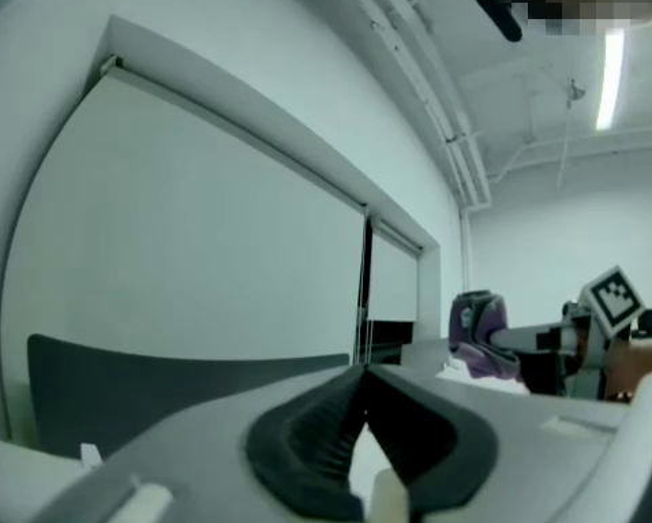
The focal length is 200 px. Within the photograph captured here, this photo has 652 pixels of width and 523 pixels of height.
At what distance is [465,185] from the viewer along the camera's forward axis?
2.26 meters

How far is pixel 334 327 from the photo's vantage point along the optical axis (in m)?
0.91

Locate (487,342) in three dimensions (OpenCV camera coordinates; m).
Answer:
(0.203, 0.104, 0.203)

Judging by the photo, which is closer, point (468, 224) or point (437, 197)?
point (437, 197)

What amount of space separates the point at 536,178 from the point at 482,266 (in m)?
1.62

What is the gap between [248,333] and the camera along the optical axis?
2.148 feet

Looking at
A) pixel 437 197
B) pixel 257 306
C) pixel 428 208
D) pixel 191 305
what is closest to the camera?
pixel 191 305

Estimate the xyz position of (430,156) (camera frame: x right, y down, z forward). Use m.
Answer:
(1.055, -1.112, 1.833)

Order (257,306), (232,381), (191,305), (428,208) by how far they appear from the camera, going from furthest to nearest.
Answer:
(428,208), (257,306), (191,305), (232,381)

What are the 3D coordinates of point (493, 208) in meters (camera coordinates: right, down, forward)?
(2.419, -0.809, 2.380)

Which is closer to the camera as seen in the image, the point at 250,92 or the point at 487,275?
the point at 250,92

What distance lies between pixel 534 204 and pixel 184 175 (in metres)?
3.58

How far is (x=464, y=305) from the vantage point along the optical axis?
223 mm

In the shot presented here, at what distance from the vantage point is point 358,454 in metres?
0.43

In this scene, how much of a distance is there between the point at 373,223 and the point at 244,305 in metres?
0.93

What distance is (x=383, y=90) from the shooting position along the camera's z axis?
127.4 cm

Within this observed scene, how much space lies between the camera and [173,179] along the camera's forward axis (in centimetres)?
53.9

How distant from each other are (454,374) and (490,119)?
2.91m

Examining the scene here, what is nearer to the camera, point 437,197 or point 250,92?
point 250,92

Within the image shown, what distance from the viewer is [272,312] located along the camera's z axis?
0.72m

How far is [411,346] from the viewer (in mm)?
936

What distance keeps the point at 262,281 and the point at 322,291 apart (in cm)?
27.8

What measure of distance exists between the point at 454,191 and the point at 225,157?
9.418 feet
